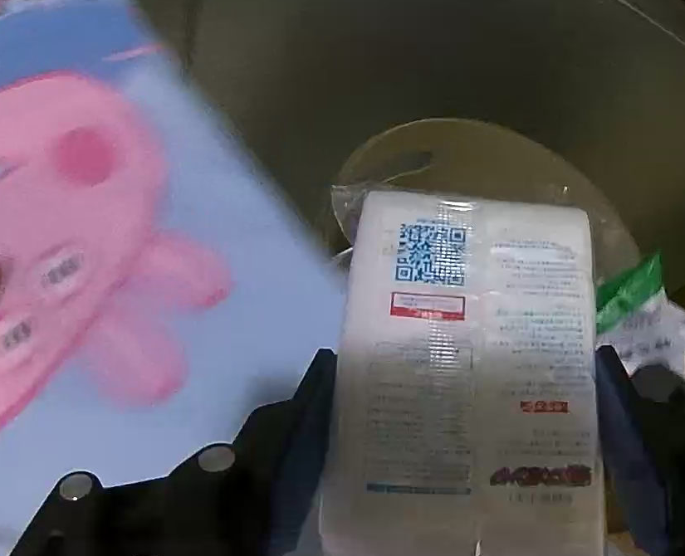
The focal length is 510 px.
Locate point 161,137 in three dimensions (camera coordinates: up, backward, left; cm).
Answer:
(5.9, -21.1, 8.3)

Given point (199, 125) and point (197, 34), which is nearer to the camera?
point (199, 125)

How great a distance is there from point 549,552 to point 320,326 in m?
0.118

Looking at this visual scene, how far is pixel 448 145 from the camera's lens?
330mm

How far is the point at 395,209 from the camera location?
0.124 meters

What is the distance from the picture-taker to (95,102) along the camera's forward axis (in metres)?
0.209

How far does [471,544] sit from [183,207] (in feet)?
0.529

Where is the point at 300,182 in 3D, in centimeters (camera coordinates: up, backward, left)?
(13.5, -72.1, 6.2)

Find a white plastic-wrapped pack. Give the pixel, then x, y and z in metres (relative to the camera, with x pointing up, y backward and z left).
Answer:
(467, 388), at (-0.024, -0.107, -0.026)

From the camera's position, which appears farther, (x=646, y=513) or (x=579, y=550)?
(x=579, y=550)

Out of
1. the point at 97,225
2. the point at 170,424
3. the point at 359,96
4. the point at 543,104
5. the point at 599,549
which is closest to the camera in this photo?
the point at 599,549

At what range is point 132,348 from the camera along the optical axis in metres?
0.173

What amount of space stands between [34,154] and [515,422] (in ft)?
0.697

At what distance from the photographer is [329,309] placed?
194mm

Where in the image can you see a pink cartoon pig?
(14, 222)

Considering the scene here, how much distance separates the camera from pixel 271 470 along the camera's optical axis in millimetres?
81

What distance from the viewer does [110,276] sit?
0.595ft

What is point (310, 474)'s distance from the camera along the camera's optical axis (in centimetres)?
9.6

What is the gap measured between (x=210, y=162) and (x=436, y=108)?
37.5 cm
